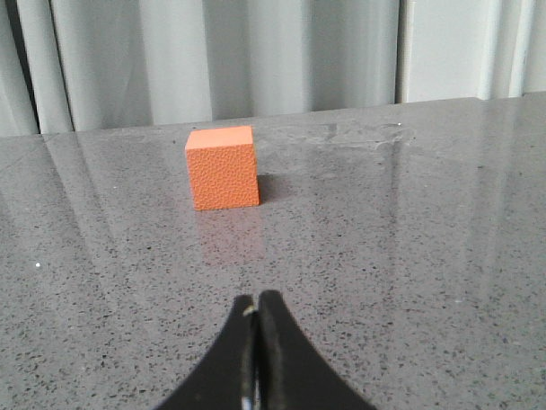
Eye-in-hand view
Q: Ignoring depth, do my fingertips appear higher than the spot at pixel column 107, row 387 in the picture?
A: Yes.
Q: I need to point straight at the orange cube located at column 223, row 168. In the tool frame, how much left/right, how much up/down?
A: The in-plane displacement from the gripper axis to the orange cube located at column 223, row 168 amounts to 3.4 cm left and 3.5 cm down.
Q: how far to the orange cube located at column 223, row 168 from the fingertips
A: From the end effector fingertips to the orange cube located at column 223, row 168 it is 27.9 cm.
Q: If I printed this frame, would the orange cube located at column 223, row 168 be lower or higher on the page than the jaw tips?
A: The orange cube located at column 223, row 168 is higher in the frame.
